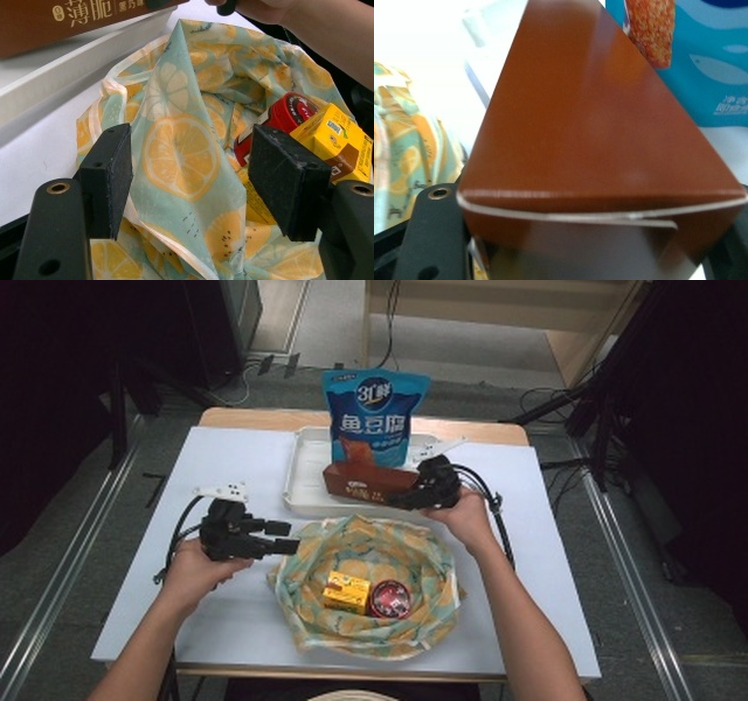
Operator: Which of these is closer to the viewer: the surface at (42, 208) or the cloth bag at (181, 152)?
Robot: The surface at (42, 208).
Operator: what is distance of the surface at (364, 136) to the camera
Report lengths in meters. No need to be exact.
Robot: 0.18 m.
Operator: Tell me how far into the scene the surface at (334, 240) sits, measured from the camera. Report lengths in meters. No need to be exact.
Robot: 0.07 m.
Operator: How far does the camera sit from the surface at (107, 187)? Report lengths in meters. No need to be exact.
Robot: 0.07 m.
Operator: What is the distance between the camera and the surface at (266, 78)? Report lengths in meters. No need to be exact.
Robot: 0.30 m.
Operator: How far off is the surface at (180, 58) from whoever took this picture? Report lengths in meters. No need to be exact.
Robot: 0.16 m.
